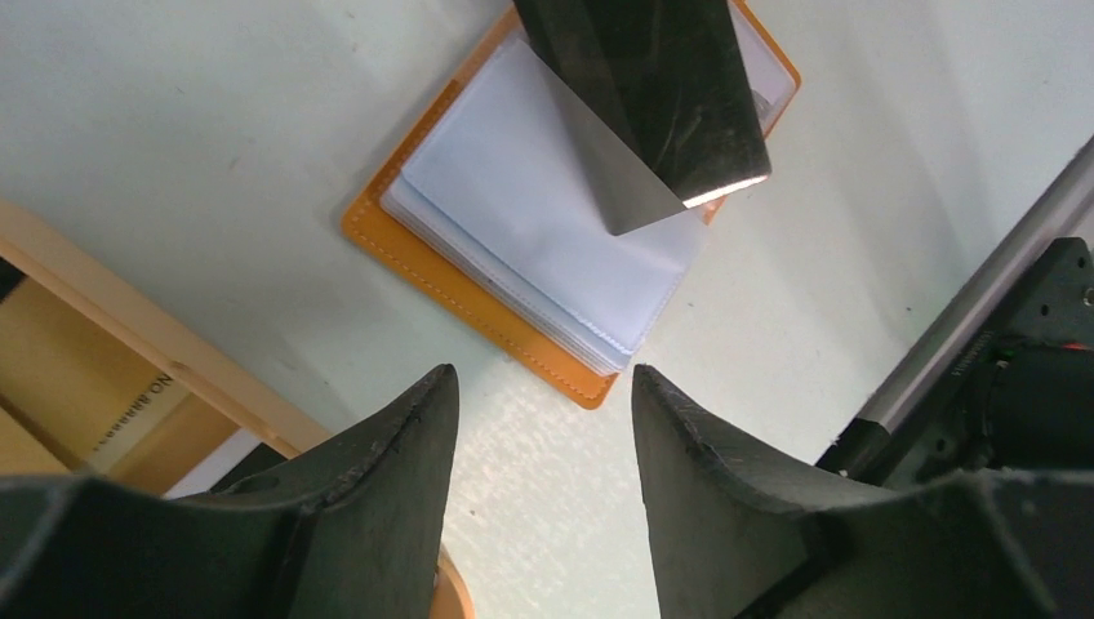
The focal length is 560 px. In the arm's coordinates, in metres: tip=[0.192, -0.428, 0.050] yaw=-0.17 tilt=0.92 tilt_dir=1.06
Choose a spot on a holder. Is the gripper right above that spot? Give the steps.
Holder: pixel (564, 368)
Where the gripper would land: (499, 361)
Offset right in the image ≈ 0.022 m
Offset up in the image ≈ -0.003 m
Image right, in the arm's axes = (cos(yaw), sin(yaw)) = (cos(-0.17), sin(-0.17)) = (0.986, -0.169)
Image up, in the arm's axes = (-sin(yaw), cos(yaw)) = (0.169, 0.986)
Move = offset right × image right + offset up × image up = 0.022 × (0.986, -0.169) + (-0.003) × (0.169, 0.986) = (0.021, -0.007) m
Target = tip + move = (0.192, -0.428) + (0.021, -0.007) = (0.213, -0.435) m
Distance to move = √(0.021² + (-0.007)²) = 0.022 m
Lined up (within 0.02 m)? 0.022 ≥ 0.02, so no
